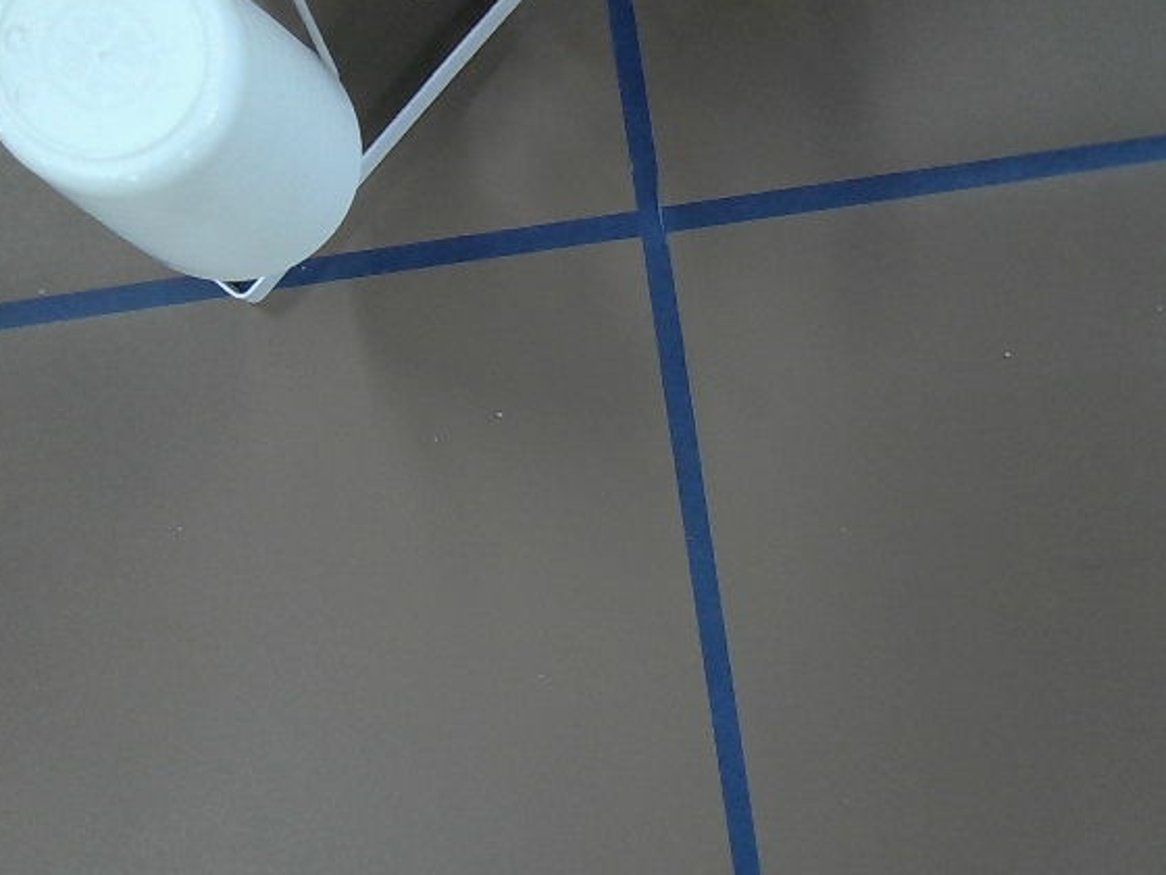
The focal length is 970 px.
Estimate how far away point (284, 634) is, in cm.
35.9
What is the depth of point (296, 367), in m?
0.359
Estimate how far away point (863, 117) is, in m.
0.361
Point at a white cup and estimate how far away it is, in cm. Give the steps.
Position in the image: (134, 80)
Endpoints: (83, 208), (247, 1)
Apparent size = sqrt((247 - 83)**2 + (208 - 1)**2) = 264 px
Physical size ~ 5.9 cm
Distance = focal length * physical size / apparent size = 970 * 5.9 / 264 = 21.7 cm
